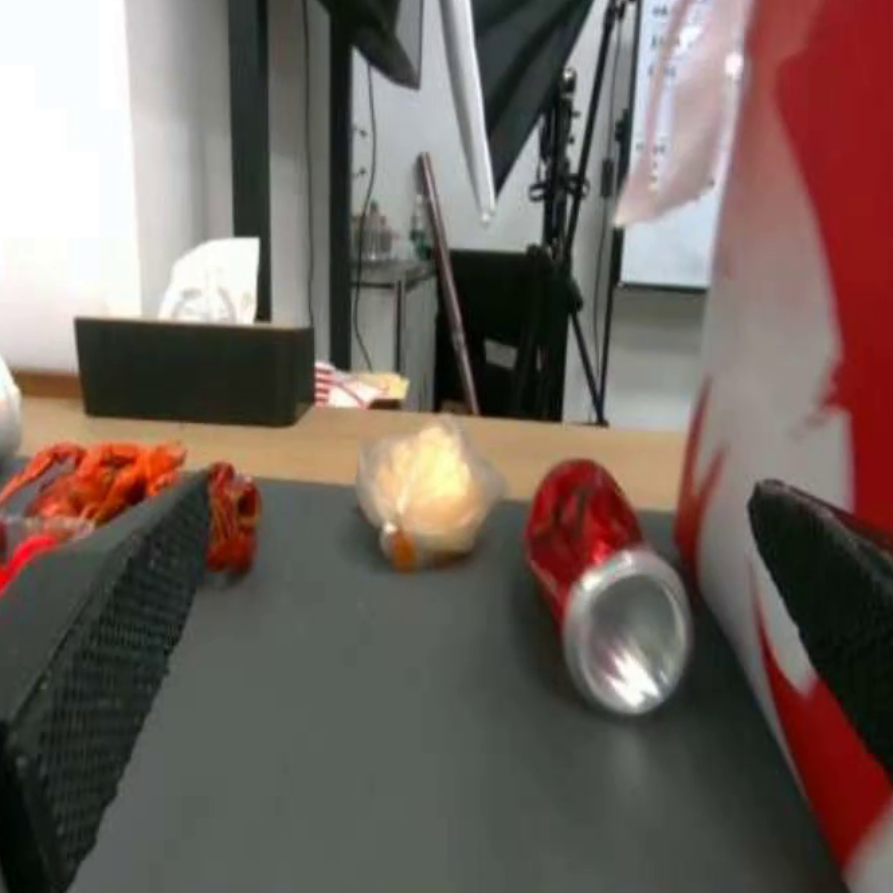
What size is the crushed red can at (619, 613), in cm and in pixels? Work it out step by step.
True size ≈ 13.6 cm
Edge pixels: (563, 464), (655, 706)
Size in the image = √((655 − 563)² + (706 − 464)²) = 259 px
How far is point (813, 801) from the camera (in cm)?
23.7
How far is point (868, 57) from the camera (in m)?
0.20
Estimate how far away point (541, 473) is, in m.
0.59
